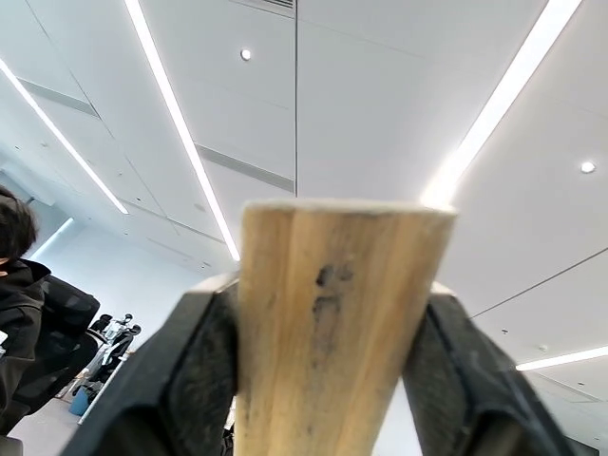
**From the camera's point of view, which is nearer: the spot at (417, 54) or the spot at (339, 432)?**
spot at (339, 432)

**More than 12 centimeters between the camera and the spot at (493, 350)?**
nope

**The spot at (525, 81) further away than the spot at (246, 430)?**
yep

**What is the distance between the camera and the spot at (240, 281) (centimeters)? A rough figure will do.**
7

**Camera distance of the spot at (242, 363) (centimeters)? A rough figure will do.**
8

